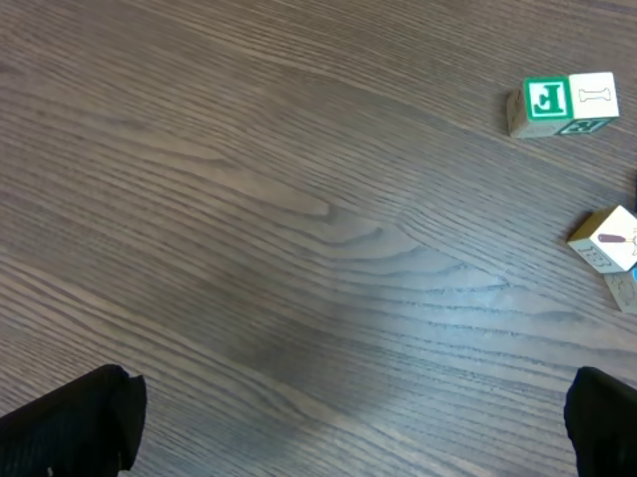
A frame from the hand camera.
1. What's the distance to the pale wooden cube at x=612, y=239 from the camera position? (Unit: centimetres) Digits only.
26.5
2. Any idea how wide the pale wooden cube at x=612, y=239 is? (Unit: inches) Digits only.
1.5
